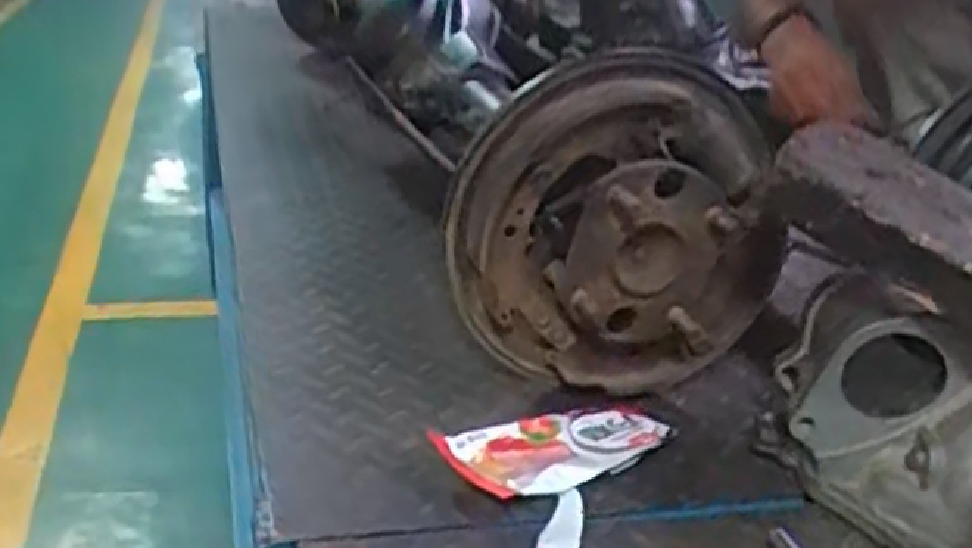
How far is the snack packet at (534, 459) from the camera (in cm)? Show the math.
Edges: (446, 462), (671, 430)
True span ≈ 15.8 cm
Span in pixels = √((671 - 446)² + (462 - 430)²) = 227 px
Focal length ≈ 1040 px
Depth = focal length · true span / span in pixels = 1040 · 15.8 / 227 = 72.4 cm
